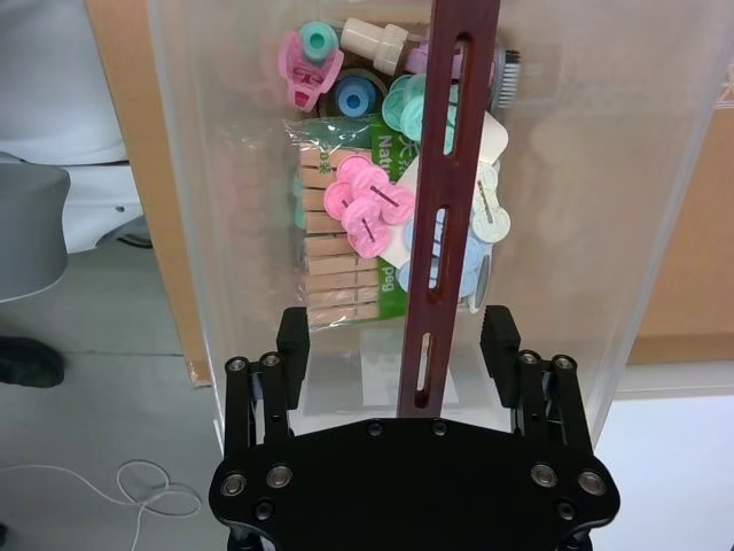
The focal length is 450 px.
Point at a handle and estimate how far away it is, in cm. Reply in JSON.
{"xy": [453, 172], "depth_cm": 15.1}
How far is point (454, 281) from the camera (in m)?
0.17
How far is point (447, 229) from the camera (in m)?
0.17
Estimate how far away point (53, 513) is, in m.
1.25
